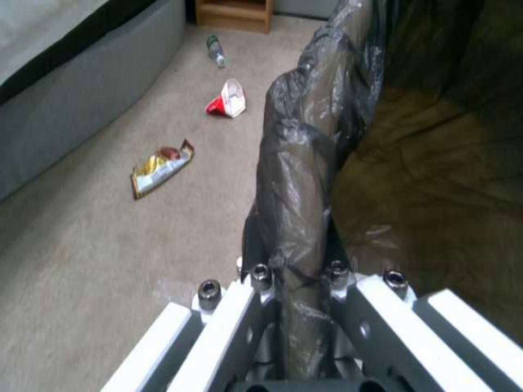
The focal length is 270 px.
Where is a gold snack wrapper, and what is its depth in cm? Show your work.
Position in the image: (168, 161)
Endpoints: (132, 186), (190, 144)
Size in pixels = √((190 - 132)² + (186 - 144)²) = 72 px
Physical size ≈ 17.9 cm
Distance from the camera = focal length × physical size / size in pixels = 270 × 17.9 / 72 = 67.1 cm
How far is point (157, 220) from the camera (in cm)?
62.5
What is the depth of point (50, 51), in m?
0.591
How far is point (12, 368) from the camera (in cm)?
39.2
